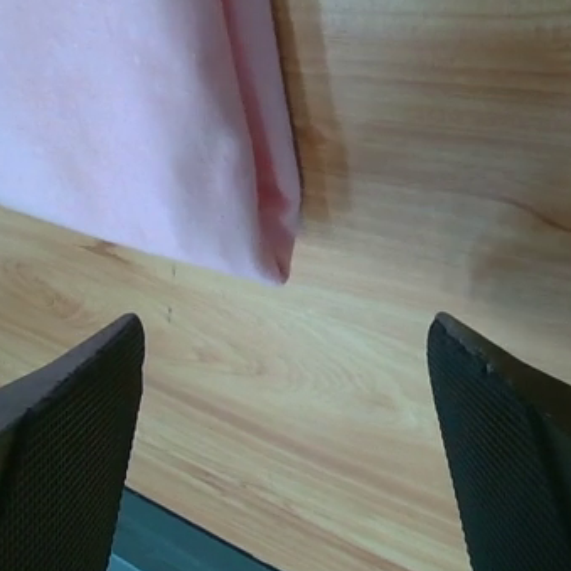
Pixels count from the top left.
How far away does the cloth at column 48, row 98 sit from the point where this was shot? Approx. 16.1 centimetres
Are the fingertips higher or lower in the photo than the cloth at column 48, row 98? Lower
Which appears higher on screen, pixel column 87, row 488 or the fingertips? The fingertips
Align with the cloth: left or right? Left
